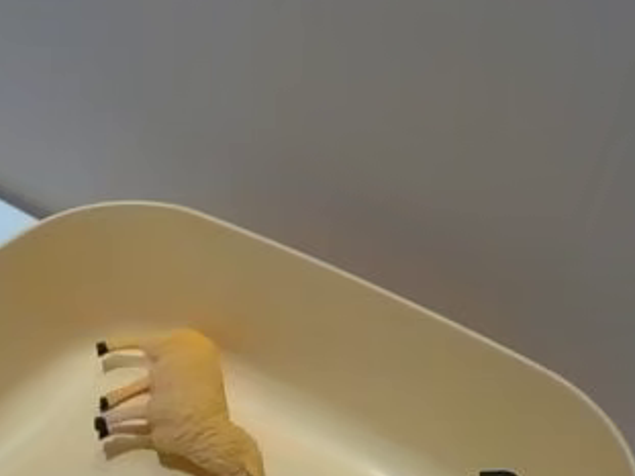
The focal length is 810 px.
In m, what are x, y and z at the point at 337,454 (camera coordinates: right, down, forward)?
(0.008, 0.089, 0.324)

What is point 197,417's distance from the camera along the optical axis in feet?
1.003

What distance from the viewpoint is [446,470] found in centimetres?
30.8

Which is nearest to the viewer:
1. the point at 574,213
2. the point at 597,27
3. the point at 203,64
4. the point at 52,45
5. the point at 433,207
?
the point at 597,27

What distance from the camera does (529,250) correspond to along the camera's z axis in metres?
0.283

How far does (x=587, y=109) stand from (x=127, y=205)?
6.97 inches

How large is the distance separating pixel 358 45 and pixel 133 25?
104mm

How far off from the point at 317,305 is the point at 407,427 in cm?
6.0

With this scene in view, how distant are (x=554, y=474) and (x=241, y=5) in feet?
0.652

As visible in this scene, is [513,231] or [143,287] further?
[143,287]

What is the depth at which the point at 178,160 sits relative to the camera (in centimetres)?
36.0

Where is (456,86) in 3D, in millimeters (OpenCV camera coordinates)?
(44, -48, 266)

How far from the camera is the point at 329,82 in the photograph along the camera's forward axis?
0.294 metres

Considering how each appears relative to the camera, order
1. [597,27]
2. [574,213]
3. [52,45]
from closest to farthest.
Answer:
[597,27] < [574,213] < [52,45]

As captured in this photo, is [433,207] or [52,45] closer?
[433,207]

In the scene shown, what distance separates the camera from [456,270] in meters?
0.306

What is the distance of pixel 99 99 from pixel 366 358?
16.9 centimetres

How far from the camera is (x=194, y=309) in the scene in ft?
1.126

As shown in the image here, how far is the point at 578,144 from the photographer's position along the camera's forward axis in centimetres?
25.3

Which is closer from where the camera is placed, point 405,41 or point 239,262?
point 405,41

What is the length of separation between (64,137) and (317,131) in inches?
6.00

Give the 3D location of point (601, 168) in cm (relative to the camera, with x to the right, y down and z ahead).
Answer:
(8.7, -2.1, 25.3)

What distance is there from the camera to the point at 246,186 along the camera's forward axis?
346mm
